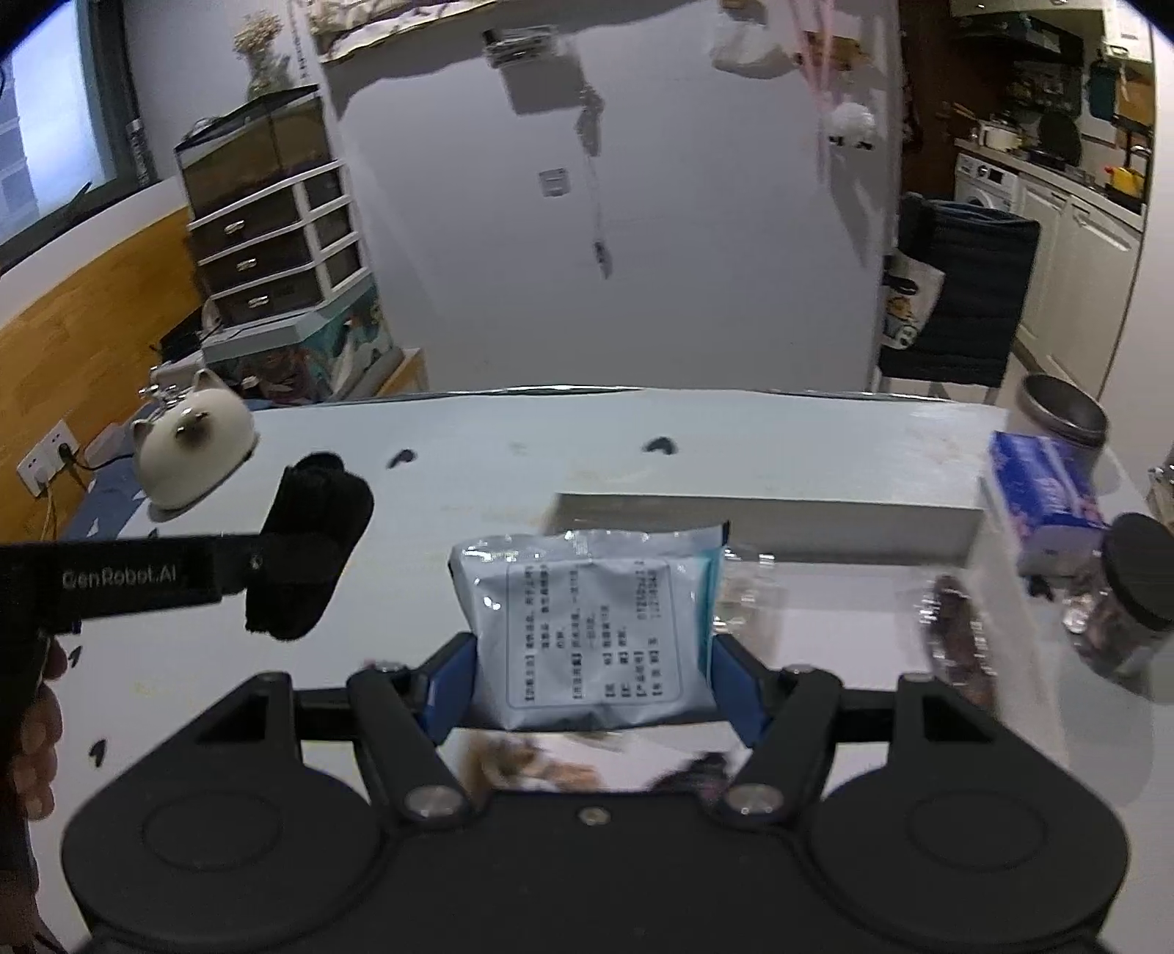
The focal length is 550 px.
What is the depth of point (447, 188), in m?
0.980
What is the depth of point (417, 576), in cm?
40.9
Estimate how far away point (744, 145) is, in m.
0.826
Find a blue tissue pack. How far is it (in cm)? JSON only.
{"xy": [1042, 500], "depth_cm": 30.5}
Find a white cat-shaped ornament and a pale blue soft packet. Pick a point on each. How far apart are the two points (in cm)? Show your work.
White cat-shaped ornament: pixel (194, 453), depth ≈ 50.6 cm
Pale blue soft packet: pixel (587, 623), depth ≈ 13.5 cm
Gap in the image plane ≈ 47.6 cm
Depth gap = 50.6 − 13.5 = 37.1 cm
Distance = √(gap in the image plane² + depth gap²) = √(47.6² + 37.1²) = 60.4 cm
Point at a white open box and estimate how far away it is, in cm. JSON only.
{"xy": [771, 517], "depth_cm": 36.1}
